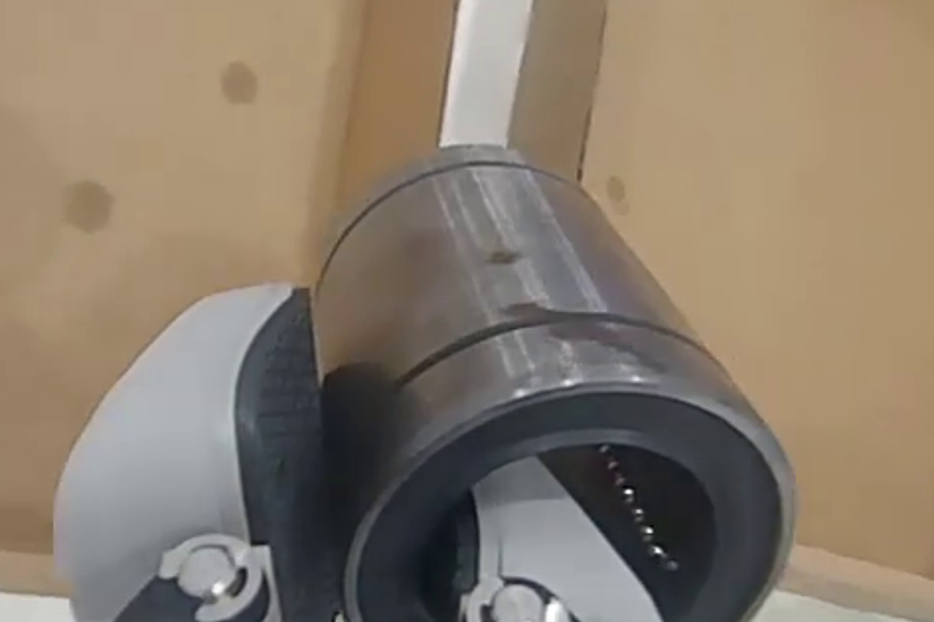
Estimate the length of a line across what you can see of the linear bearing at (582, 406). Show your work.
Real size ≈ 5.1 cm
Endpoints: (324, 442), (737, 385)
Apparent size = √((737 - 324)² + (442 - 385)²) = 417 px
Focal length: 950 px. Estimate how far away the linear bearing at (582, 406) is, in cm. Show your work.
Distance from the camera = focal length × real size / apparent size = 950 × 5.1 / 417 = 11.6 cm
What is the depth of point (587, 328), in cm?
11.1
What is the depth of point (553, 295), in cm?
11.6
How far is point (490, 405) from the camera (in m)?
0.104
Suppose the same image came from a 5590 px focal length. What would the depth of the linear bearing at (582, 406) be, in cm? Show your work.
Distance from the camera = focal length × real size / apparent size = 5590 × 5.1 / 417 = 68.4 cm
